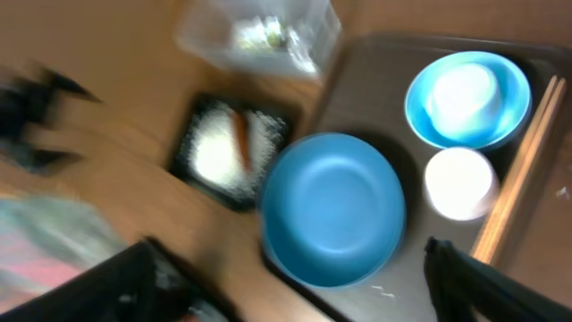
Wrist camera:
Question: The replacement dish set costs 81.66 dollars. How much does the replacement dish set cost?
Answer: 81.66 dollars

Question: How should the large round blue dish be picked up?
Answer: Grip its rim gently and keep it level

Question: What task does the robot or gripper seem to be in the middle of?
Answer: Arranging tableware on a table

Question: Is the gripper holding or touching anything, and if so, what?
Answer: The gripper does not appear to be holding anything.

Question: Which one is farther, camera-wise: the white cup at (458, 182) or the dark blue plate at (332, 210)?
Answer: the dark blue plate

